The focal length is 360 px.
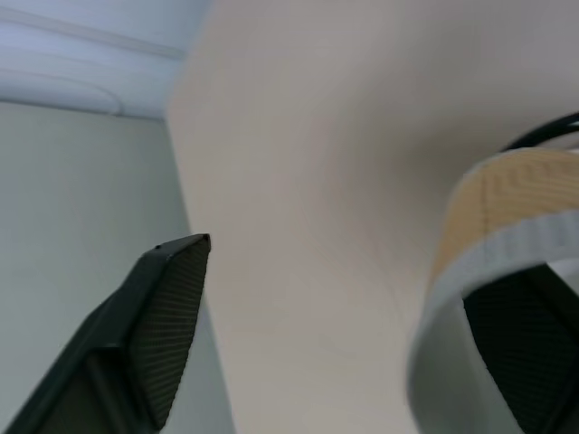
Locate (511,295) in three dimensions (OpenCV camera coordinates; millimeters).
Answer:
(46, 16, 74)

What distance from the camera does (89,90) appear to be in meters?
0.702

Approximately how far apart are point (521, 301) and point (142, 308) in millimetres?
72

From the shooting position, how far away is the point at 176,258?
0.247 ft

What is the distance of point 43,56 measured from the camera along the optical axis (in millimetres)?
610

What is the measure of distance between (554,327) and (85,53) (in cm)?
77.3

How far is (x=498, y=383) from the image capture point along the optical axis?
7.9 cm

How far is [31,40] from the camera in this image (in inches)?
22.94

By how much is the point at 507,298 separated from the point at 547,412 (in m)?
0.021

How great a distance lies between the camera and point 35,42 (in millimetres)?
587

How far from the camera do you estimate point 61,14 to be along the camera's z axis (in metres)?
0.571

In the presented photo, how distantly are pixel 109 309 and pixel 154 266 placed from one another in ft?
0.040

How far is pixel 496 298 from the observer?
7.9 centimetres

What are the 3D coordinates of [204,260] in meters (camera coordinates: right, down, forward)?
(-0.023, 0.011, 0.097)

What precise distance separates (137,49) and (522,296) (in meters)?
0.760

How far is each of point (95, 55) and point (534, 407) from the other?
777 mm

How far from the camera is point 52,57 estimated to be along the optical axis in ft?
2.022

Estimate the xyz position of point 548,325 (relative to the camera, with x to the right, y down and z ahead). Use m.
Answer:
(0.047, 0.019, 0.063)
